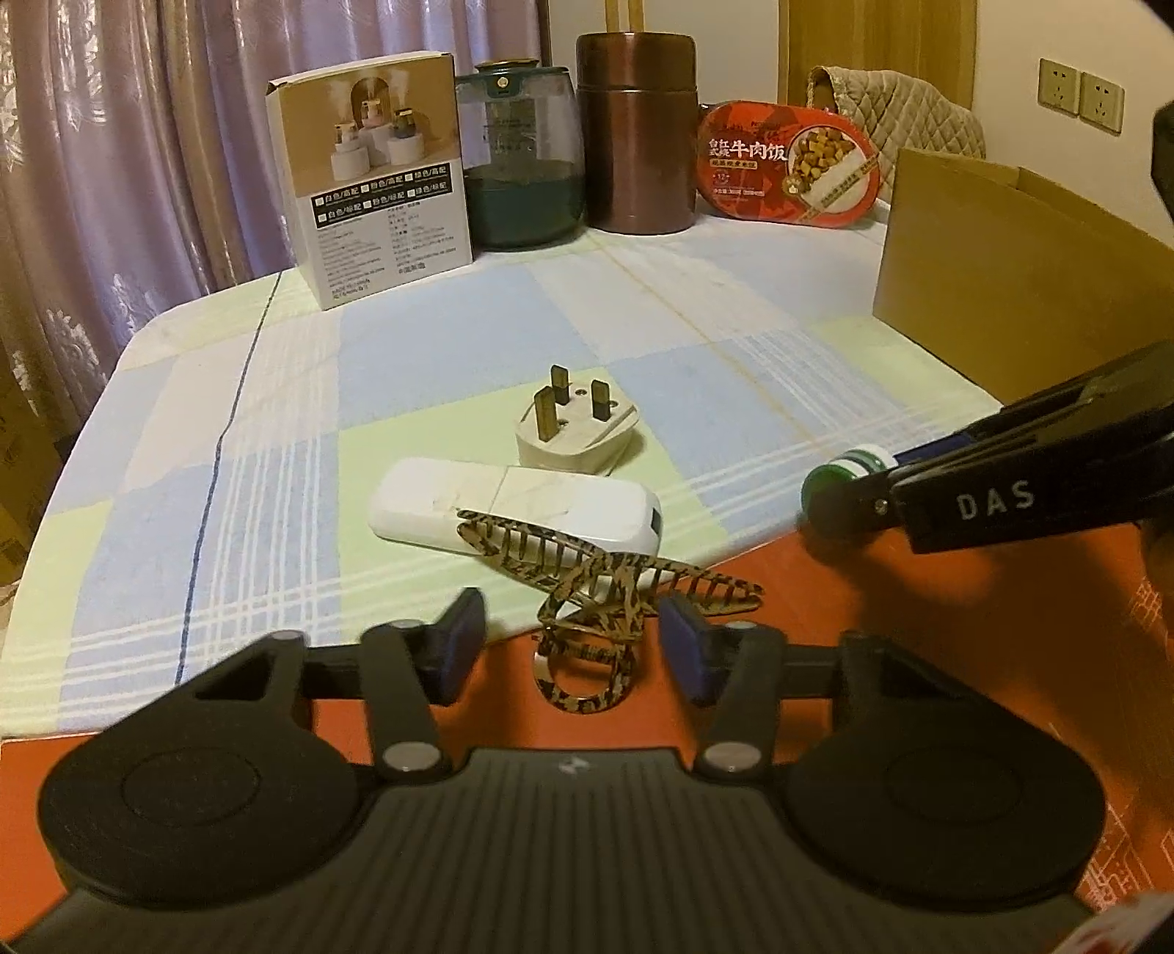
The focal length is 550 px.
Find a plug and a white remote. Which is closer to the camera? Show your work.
Plug: pixel (577, 425), depth ≈ 23.4 cm
White remote: pixel (417, 498), depth ≈ 21.1 cm
Compare the depths: 21.1 < 23.4
Closer to the camera: white remote
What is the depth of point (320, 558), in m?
0.208
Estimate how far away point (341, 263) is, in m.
0.372
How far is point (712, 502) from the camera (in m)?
0.224
